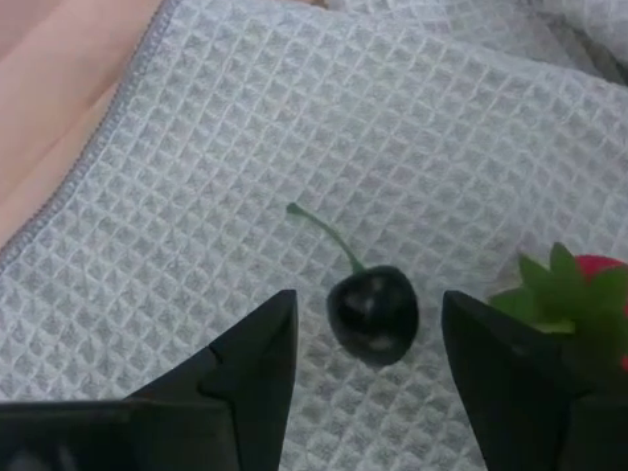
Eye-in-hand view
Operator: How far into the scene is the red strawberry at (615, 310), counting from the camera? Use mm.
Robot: approximately 95 mm
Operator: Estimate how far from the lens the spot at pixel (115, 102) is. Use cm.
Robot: approximately 14.6 cm
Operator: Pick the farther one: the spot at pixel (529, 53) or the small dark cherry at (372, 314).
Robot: the spot at pixel (529, 53)
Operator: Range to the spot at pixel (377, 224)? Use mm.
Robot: approximately 131 mm
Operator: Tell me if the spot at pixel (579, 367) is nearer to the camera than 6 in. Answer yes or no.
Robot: yes
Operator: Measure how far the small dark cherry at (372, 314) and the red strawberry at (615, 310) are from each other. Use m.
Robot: approximately 0.057 m
